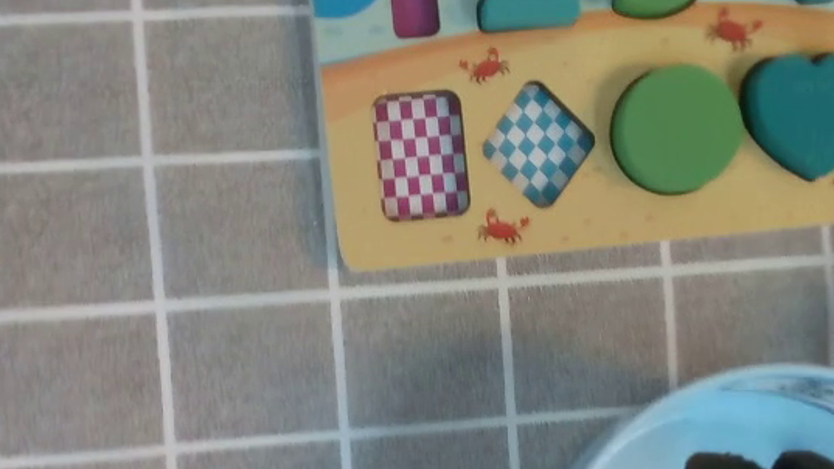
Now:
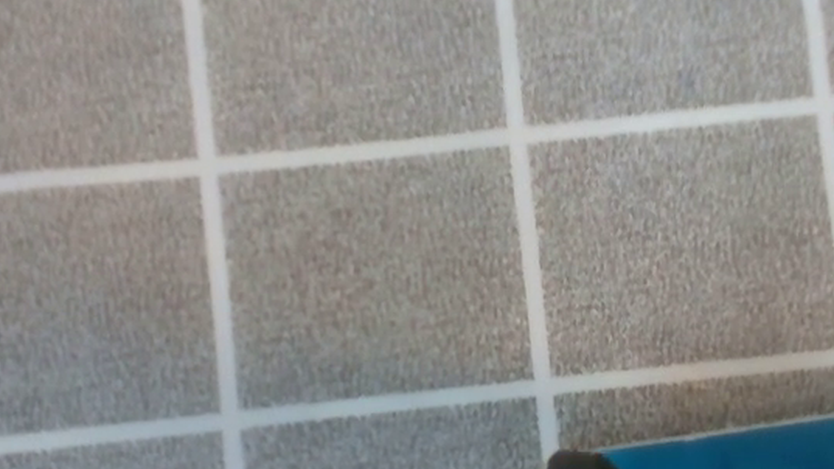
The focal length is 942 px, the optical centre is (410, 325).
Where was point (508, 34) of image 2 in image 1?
out of view
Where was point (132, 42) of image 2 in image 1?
out of view
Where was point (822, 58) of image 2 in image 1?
out of view
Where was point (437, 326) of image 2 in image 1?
out of view
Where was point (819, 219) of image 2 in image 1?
out of view
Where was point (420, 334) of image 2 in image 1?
out of view
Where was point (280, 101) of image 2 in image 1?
out of view
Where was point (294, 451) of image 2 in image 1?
out of view
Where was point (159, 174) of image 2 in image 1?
out of view
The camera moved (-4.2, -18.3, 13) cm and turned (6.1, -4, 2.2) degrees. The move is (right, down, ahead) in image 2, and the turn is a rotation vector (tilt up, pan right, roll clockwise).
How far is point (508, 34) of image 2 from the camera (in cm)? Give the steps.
Match in image 1: out of view, so can't triangulate
Depth ~ 15.5 cm
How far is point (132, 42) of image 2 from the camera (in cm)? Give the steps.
Match in image 1: out of view, so can't triangulate
Depth ~ 15.5 cm
